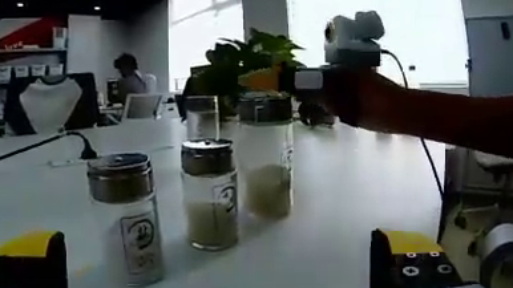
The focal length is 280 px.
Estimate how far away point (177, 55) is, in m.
4.273
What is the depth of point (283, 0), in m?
2.678
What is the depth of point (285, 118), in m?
0.262
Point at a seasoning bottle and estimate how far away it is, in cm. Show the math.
Location: (209, 177)
Opposite edges: (184, 196), (236, 193)
Size in the image = sqrt((236 - 184)^2 + (196 - 193)^2) = 52 px
Physical size ≈ 4.1 cm
Distance = focal length * physical size / size in the image = 280 * 4.1 / 52 = 22.1 cm
